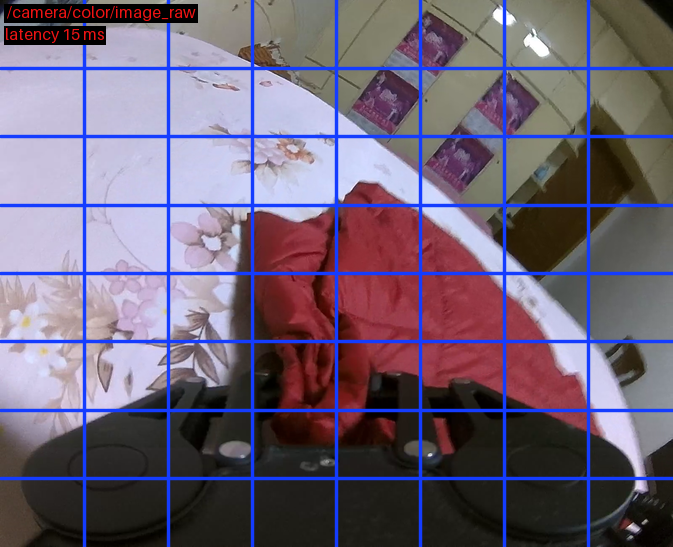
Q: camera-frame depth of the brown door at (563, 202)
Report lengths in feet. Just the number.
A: 8
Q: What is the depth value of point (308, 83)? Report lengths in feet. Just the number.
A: 7
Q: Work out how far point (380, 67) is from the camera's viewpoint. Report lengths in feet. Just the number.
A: 7
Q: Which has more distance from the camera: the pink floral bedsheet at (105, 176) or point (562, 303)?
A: point (562, 303)
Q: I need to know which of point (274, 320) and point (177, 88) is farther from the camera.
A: point (177, 88)
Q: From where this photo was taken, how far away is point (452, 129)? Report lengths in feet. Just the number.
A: 7
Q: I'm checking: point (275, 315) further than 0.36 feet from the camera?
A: Yes.
